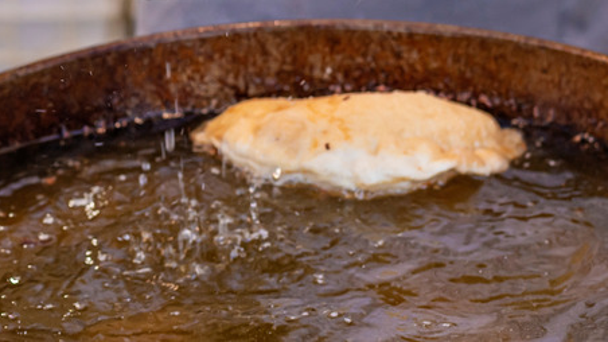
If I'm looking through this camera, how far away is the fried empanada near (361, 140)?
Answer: Close to 62.9 centimeters.
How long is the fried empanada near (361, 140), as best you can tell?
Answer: 13.5 centimeters end to end.
